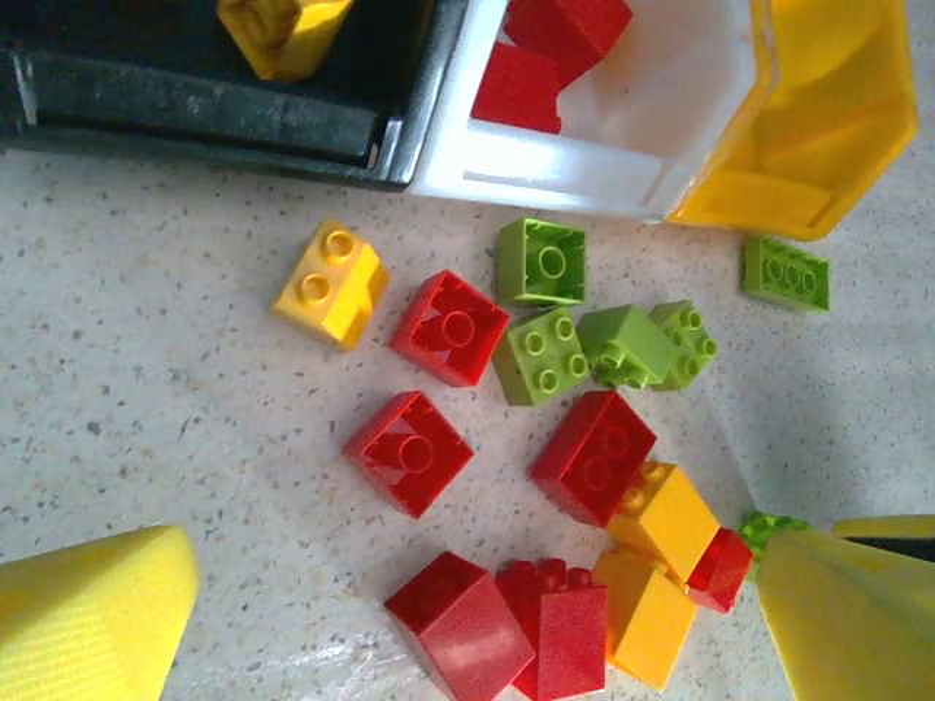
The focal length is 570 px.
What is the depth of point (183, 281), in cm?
18.6
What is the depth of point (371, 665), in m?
0.204
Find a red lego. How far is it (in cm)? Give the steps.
Pixel: (449, 332)
Edges: (427, 370), (476, 291)
Size in pixels = √((476 - 427)² + (370 - 291)²) = 93 px
True size ≈ 3.4 cm
Distance = focal length · true size / size in pixels = 570 · 3.4 / 93 = 20.8 cm
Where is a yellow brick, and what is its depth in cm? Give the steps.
Pixel: (650, 619)
Edges: (614, 663), (660, 562)
Size in pixels = √((660 - 614)² + (663 - 562)²) = 111 px
True size ≈ 4.4 cm
Distance = focal length · true size / size in pixels = 570 · 4.4 / 111 = 22.6 cm
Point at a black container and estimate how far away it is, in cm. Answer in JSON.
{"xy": [102, 76], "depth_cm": 14.4}
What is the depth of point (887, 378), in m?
0.382
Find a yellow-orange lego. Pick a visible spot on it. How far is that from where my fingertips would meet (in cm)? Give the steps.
Where the fingertips would meet: pixel (475, 558), depth ≈ 9.3 cm
Yellow-orange lego: pixel (339, 281), depth ≈ 18.1 cm
Ahead = object depth - fingertip depth = 18.1 - 9.3 = 8.8 cm
Right of the fingertips ≈ -4.2 cm
Down from the fingertips ≈ -5.6 cm
Distance = √(ahead² + right² + down²) = √(8.8² + (-4.2)² + (-5.6)²) = 11.2 cm
